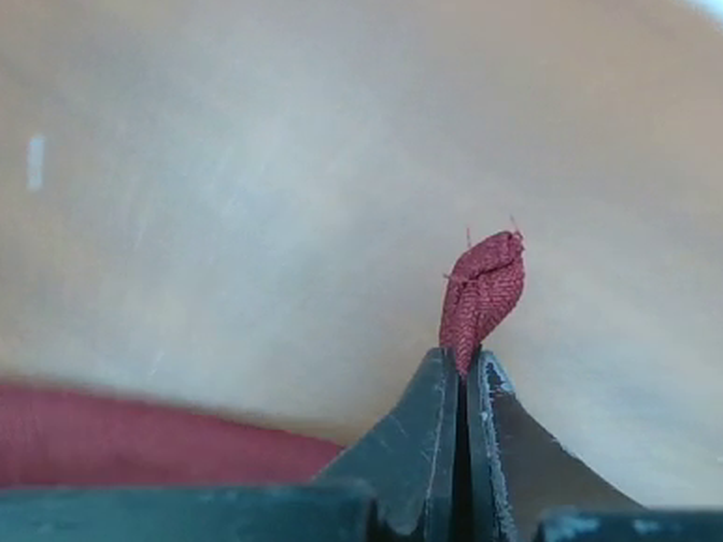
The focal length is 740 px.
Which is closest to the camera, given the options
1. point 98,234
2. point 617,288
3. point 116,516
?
point 116,516

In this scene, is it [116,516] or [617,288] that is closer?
[116,516]

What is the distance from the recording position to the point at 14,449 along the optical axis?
27.8 cm

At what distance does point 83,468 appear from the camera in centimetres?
27.4

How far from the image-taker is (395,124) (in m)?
0.286

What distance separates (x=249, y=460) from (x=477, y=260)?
16.2 centimetres

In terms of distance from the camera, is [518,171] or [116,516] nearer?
[116,516]

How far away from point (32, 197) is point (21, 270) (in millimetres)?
28

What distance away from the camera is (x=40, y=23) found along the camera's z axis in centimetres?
30.8

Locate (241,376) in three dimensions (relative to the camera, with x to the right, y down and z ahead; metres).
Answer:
(-0.043, 0.039, 0.283)

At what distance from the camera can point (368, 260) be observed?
282 mm

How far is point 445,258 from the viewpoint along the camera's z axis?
0.278 meters

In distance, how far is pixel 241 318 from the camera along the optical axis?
11.23 inches

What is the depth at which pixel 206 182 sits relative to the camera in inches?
11.52

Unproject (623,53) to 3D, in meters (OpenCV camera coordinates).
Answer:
(0.103, -0.086, 0.278)

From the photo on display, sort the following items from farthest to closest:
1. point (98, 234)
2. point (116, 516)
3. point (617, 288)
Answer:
point (98, 234) → point (617, 288) → point (116, 516)

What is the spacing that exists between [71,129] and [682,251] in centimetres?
24.0

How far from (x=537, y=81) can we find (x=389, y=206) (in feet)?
0.249

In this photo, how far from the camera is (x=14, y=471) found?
0.904 feet

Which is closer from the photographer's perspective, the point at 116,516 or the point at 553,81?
the point at 116,516

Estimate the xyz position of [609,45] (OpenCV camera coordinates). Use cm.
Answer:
(9.8, -8.9, 27.9)

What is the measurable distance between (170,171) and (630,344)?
187 mm

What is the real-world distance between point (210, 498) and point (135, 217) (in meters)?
0.272
